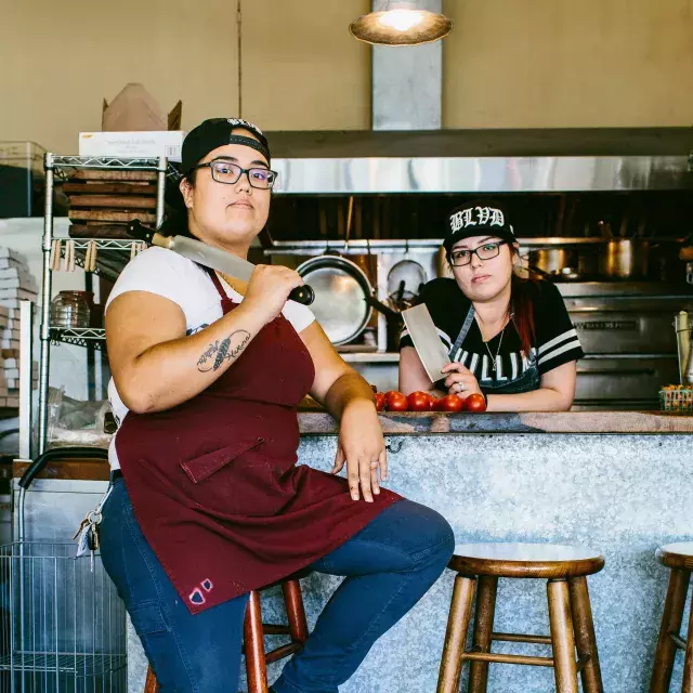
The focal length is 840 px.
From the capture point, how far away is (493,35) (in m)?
5.63

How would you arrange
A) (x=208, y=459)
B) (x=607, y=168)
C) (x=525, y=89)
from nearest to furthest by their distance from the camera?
(x=208, y=459), (x=607, y=168), (x=525, y=89)

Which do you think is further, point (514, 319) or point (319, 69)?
point (319, 69)

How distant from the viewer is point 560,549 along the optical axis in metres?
2.08

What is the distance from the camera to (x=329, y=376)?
6.79ft

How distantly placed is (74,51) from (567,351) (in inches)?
172

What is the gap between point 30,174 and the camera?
532cm

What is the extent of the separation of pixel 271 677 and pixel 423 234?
3.46 meters

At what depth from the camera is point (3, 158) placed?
5.41 m

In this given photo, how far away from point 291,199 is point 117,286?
126 inches

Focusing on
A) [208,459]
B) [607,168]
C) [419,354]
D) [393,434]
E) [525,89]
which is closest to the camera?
[208,459]

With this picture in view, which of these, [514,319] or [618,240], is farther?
[618,240]

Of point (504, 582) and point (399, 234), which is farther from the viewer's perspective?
point (399, 234)

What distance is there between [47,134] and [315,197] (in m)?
2.20

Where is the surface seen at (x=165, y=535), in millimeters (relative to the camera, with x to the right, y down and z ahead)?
(-336, 351, 1564)

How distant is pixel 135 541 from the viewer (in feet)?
5.18

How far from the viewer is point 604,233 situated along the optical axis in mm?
5004

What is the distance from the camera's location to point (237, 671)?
5.10ft

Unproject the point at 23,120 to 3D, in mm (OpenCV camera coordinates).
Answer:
(-2205, -1540, 5754)

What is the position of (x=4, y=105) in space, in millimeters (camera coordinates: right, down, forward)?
(-2339, -1649, 5773)

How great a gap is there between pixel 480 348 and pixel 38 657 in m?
1.97

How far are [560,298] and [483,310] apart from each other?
11.2 inches

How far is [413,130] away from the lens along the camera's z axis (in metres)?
5.08
